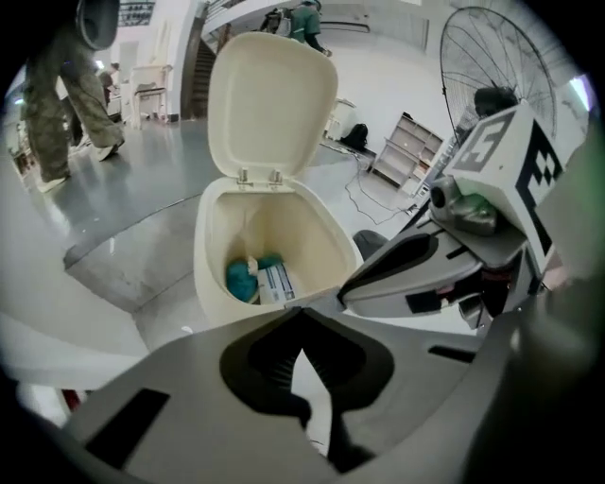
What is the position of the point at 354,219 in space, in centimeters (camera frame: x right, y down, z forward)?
(41.6, -14.9, 106.3)

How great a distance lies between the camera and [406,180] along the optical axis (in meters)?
2.204

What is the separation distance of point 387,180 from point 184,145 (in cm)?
323.8

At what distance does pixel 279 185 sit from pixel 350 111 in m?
3.000

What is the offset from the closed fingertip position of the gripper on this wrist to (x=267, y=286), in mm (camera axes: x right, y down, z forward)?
(-105, 89, 292)

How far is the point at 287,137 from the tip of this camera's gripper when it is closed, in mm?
285

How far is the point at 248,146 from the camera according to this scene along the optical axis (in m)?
0.229

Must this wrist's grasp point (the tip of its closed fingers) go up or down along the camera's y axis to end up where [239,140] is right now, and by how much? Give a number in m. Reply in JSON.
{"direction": "up", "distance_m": 0.234}

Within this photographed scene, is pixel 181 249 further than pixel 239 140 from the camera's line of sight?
Yes

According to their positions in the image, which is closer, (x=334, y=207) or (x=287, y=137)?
(x=287, y=137)

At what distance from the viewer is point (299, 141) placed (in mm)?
251

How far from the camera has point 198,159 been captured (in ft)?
1.620

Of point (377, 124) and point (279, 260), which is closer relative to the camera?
point (279, 260)

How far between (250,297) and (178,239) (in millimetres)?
275

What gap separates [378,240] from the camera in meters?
0.924

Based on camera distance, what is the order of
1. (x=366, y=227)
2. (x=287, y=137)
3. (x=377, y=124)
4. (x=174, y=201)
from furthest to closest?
(x=377, y=124), (x=366, y=227), (x=174, y=201), (x=287, y=137)

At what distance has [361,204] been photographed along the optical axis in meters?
1.302

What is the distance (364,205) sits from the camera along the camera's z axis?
4.288 feet

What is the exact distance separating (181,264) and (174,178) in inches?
11.50

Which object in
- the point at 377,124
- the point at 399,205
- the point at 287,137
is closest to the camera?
the point at 287,137

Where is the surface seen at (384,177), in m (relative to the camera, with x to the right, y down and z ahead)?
(1.745, -1.290, 2.584)

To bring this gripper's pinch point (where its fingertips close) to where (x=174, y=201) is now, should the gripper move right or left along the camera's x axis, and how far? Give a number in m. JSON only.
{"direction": "left", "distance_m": 0.344}

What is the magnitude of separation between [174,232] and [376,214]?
1.465m

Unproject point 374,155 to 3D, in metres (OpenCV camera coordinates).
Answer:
(1.542, -1.739, 2.514)

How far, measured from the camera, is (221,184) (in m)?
0.230

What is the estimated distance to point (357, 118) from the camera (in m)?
2.268

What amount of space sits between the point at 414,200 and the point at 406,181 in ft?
1.271
